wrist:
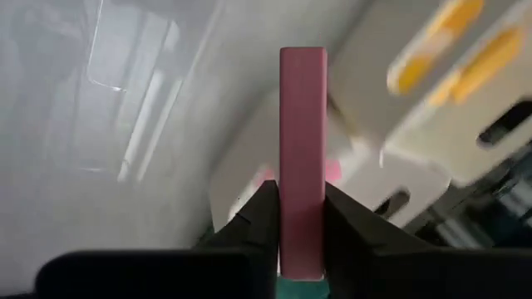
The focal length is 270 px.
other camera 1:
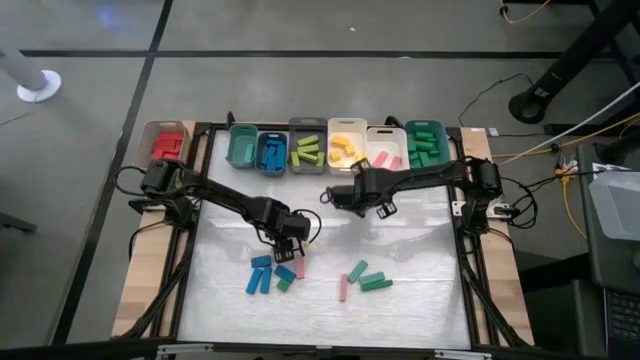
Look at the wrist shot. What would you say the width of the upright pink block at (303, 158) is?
0.014 meters
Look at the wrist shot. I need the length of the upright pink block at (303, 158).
0.072 meters
